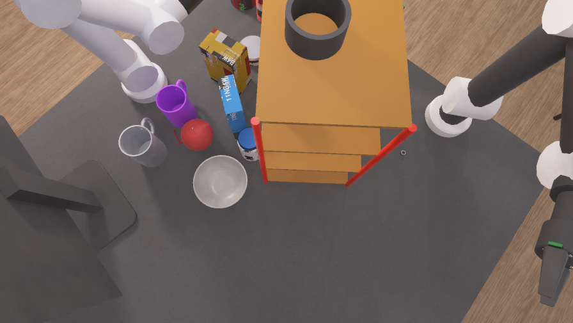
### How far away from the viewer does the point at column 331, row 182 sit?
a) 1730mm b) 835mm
b

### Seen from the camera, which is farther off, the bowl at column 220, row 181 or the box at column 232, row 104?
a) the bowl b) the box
a

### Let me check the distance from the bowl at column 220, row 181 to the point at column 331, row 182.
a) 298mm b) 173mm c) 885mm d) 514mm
a

